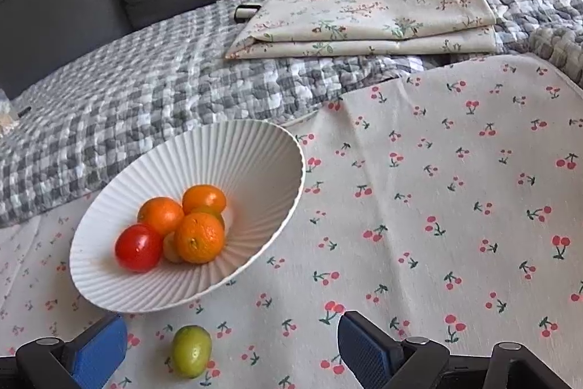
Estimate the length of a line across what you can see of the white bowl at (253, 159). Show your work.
Actual span ≈ 21.0 cm
Opposite edges: (75, 286), (300, 146)
Span in the image = sqrt((300 - 75)^2 + (286 - 146)^2) = 265 px
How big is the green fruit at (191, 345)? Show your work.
Actual span ≈ 3.5 cm
Opposite edges: (191, 325), (191, 378)
Span in the image = 378 - 325 = 53 px
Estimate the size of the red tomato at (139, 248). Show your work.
Actual span ≈ 3.8 cm
Opposite edges: (127, 269), (152, 227)
Span in the image = sqrt((152 - 127)^2 + (269 - 227)^2) = 49 px
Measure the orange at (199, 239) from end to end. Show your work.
Actual span ≈ 3.7 cm
Opposite edges: (199, 212), (199, 263)
Span in the image = 263 - 212 = 51 px
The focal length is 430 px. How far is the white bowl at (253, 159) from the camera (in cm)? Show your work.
Distance = focal length * actual span / span in the image = 430 * 21.0 / 265 = 34.1 cm
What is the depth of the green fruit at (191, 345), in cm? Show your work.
Distance = focal length * actual span / span in the image = 430 * 3.5 / 53 = 28.4 cm
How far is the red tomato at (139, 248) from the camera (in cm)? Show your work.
Distance = focal length * actual span / span in the image = 430 * 3.8 / 49 = 33.3 cm
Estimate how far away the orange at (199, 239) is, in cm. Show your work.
Distance = focal length * actual span / span in the image = 430 * 3.7 / 51 = 31.2 cm
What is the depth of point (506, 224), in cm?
23.5
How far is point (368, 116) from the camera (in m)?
0.365
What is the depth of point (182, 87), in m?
0.484
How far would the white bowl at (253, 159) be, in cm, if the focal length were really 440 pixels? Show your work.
Distance = focal length * actual span / span in the image = 440 * 21.0 / 265 = 34.9 cm
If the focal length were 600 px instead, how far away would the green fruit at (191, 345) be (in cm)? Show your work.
Distance = focal length * actual span / span in the image = 600 * 3.5 / 53 = 39.6 cm
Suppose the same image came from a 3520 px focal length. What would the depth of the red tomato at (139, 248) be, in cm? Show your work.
Distance = focal length * actual span / span in the image = 3520 * 3.8 / 49 = 273.0 cm
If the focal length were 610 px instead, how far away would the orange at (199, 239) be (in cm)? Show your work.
Distance = focal length * actual span / span in the image = 610 * 3.7 / 51 = 44.3 cm
